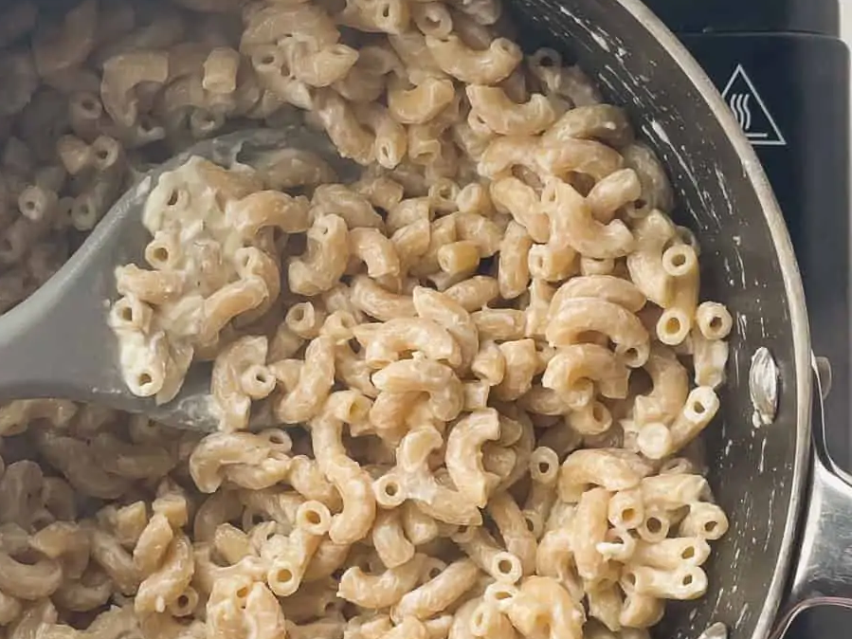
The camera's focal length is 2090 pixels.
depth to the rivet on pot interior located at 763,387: 45.2cm.
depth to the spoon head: 47.4cm.
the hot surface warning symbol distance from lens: 46.9cm.
